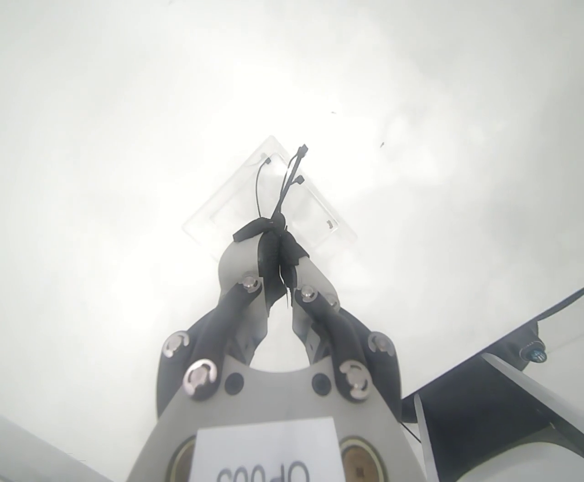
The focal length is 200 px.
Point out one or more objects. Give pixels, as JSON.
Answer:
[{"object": "clear flat plastic tray", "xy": [322, 215]}]

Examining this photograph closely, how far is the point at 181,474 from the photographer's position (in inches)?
1.72

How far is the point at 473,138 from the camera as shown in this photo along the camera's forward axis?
0.535 ft

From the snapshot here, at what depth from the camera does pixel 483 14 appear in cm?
14.4

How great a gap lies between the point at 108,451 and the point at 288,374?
41.1cm

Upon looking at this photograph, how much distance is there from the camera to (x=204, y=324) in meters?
0.078

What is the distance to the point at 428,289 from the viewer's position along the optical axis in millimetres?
197

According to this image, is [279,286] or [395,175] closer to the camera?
[279,286]

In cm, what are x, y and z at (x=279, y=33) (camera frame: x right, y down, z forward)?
(-0.1, -15.5, 15.3)

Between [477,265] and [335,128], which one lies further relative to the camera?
[477,265]

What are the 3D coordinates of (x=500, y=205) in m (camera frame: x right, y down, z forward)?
(0.189, -0.029, 0.175)

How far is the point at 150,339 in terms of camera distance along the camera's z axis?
0.229 metres

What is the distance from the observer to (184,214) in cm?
19.1

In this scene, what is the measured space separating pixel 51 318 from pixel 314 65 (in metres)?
0.373

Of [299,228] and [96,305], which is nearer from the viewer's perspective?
[299,228]

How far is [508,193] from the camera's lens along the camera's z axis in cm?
17.2

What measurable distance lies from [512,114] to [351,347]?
22.4 cm

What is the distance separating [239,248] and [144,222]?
0.447 feet
